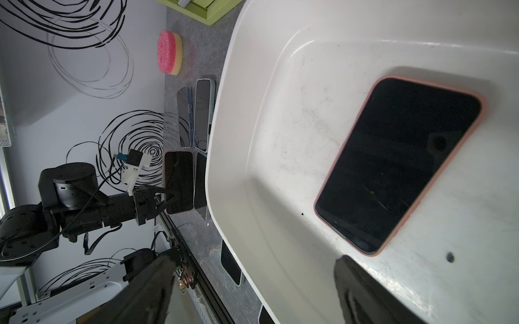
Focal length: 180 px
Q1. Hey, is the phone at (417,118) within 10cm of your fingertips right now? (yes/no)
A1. no

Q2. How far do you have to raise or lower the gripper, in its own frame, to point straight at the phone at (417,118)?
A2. 5.2cm up

